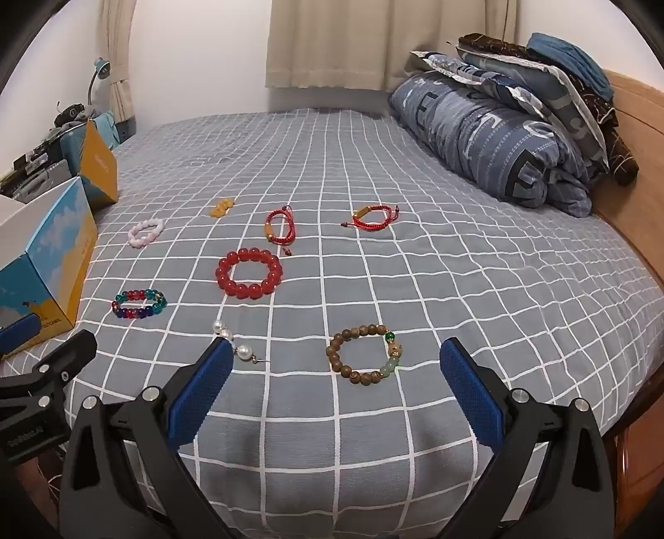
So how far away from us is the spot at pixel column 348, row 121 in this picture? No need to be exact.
~95 cm

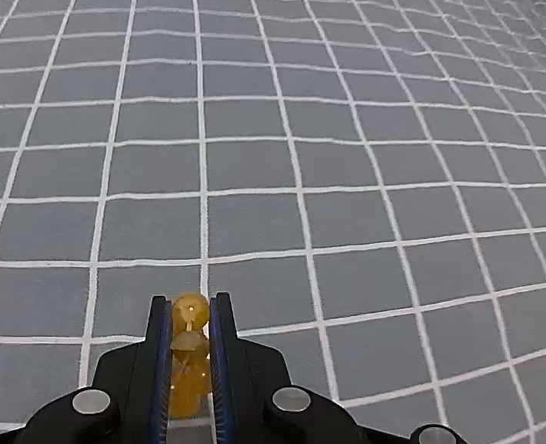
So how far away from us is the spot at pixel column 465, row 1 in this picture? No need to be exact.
~46 cm

